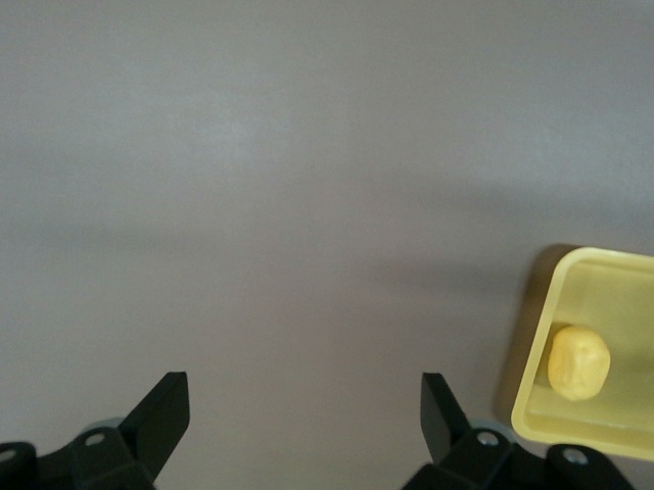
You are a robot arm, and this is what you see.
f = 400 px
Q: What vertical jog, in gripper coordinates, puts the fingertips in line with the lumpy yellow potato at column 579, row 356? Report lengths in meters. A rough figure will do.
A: Move 0.09 m down.
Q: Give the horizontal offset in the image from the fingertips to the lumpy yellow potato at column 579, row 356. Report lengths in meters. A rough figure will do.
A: 0.30 m right, roughly.
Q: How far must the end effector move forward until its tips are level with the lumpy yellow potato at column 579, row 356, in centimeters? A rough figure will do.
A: Looks like 29 cm.
